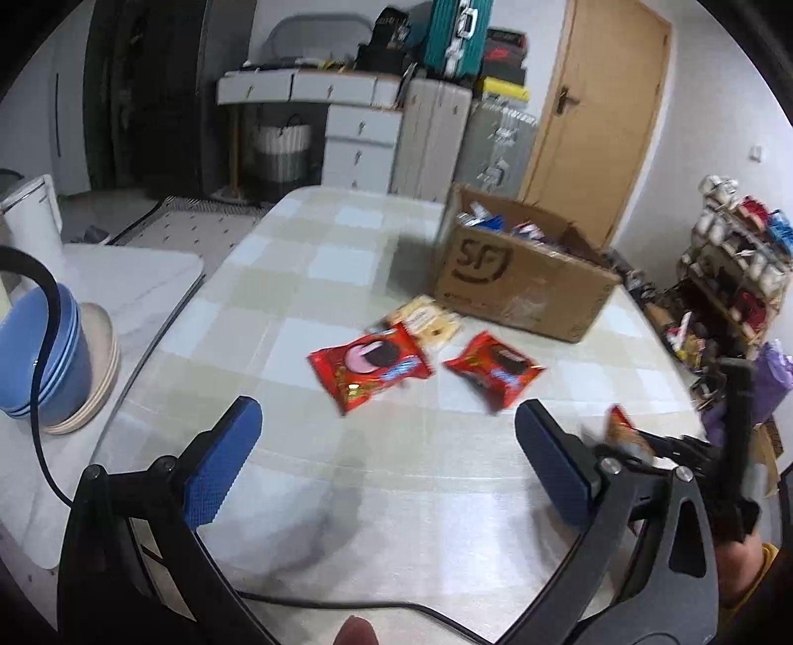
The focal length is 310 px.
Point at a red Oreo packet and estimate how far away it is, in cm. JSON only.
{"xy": [367, 366], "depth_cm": 25.4}
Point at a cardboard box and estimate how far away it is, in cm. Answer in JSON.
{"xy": [502, 278], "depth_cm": 30.7}
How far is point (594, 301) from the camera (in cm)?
29.6
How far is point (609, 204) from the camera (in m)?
1.80
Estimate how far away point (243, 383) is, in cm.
24.0
